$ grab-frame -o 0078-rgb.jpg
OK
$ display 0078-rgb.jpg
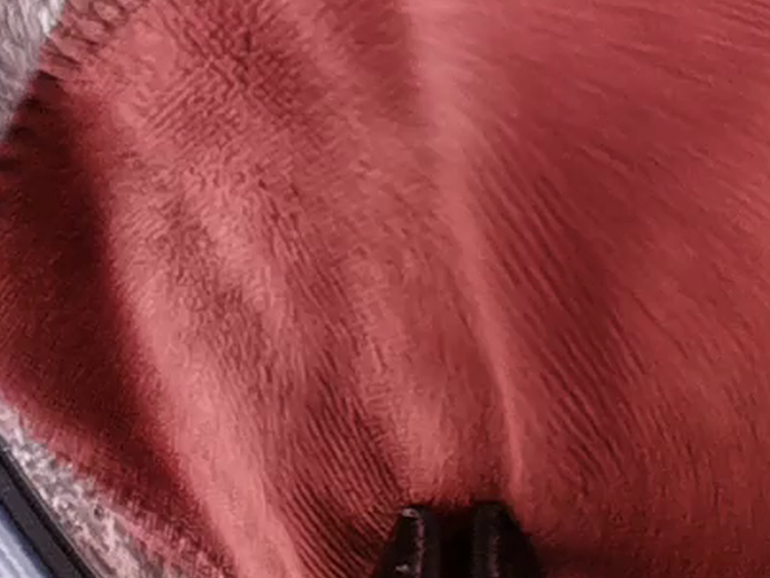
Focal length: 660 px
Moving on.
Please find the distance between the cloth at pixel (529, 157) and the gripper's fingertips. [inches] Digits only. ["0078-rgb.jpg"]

2.3

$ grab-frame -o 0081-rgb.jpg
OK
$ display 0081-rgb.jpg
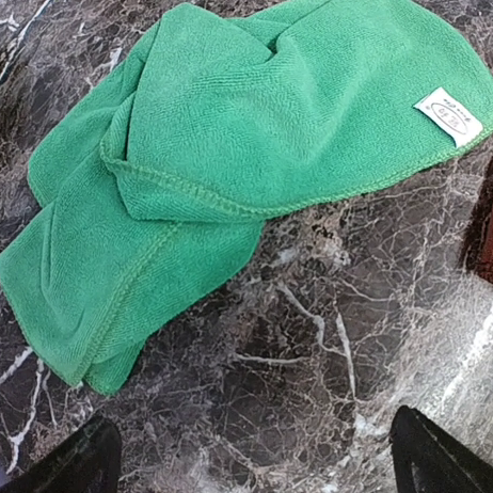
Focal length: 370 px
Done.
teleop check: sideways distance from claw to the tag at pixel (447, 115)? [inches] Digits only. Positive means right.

4.2

